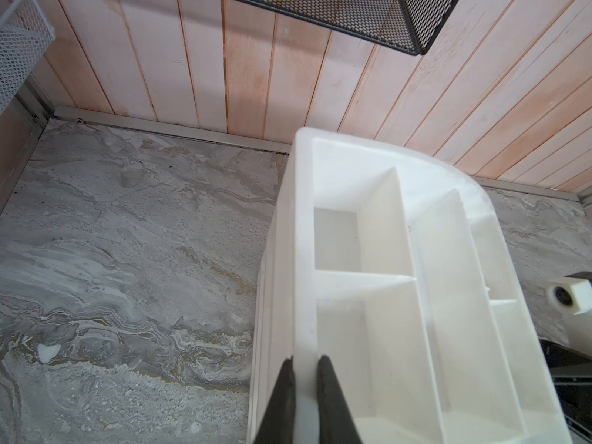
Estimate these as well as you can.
Estimate how far the point at (397, 200) lies from the point at (437, 51) in the physical scene. Use centimeters. Just the number.
31.0
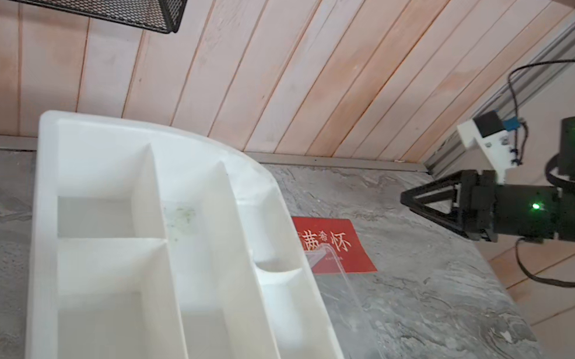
Estimate how far the point at (18, 133) lies from the point at (539, 40) in the physical scene. Use centimeters. Just the number.
83.3
